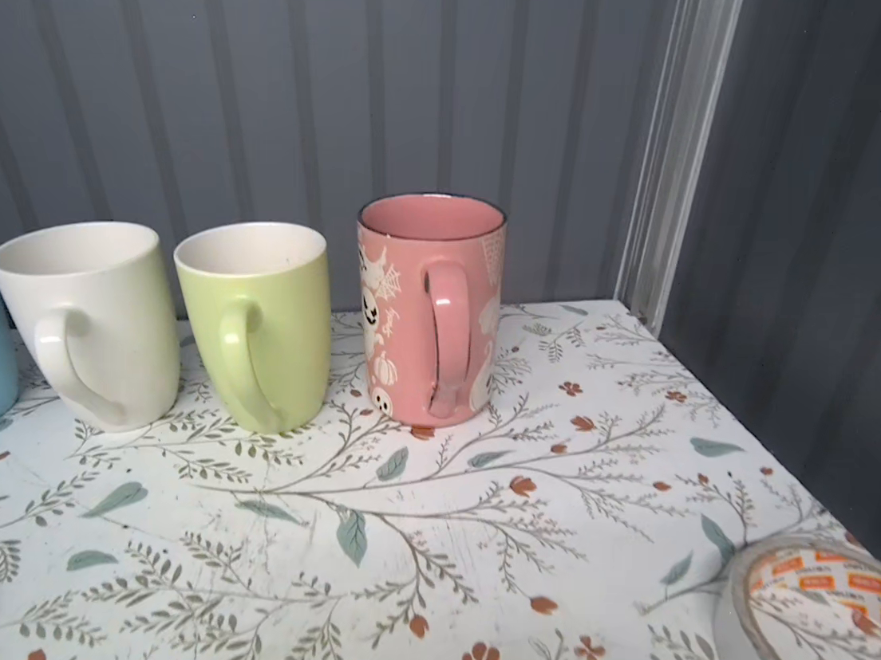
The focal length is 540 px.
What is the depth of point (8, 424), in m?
0.325
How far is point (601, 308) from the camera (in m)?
0.493
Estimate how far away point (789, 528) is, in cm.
28.5
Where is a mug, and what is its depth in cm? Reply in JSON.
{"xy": [80, 279], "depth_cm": 26.5}
